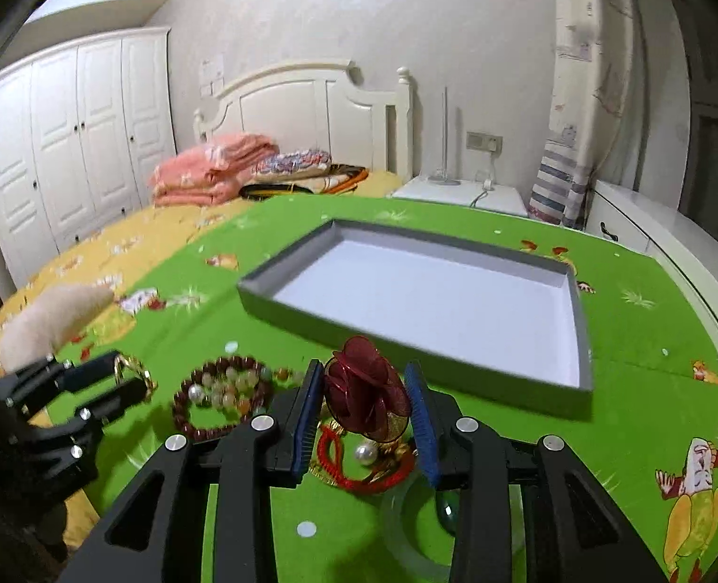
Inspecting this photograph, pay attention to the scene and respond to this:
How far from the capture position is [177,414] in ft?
0.536

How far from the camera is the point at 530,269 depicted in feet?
0.883

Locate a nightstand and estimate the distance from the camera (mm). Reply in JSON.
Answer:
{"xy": [460, 194], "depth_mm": 1073}

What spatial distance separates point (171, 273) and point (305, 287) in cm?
22.0

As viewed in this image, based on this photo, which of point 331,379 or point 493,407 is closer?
point 331,379

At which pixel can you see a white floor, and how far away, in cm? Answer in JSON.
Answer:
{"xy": [432, 297], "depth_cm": 26.4}

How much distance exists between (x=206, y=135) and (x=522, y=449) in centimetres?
229.5

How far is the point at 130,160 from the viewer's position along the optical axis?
60.49 inches

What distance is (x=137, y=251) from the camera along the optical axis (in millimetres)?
886

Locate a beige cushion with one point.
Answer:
[54, 321]

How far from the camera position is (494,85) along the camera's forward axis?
3.142ft

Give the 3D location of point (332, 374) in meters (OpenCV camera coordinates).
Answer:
(-0.010, 0.033, 0.111)

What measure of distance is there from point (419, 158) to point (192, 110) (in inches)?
69.49

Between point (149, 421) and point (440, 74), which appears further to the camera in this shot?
point (440, 74)

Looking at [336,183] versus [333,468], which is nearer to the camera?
[333,468]

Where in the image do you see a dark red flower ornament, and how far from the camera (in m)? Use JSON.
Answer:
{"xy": [365, 391], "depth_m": 0.104}

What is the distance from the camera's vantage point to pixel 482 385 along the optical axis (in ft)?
0.545

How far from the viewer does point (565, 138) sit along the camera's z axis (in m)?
0.739

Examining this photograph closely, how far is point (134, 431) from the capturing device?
154mm

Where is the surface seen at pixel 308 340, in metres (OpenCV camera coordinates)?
(-0.041, 0.039, 0.231)

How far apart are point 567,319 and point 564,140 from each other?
950mm
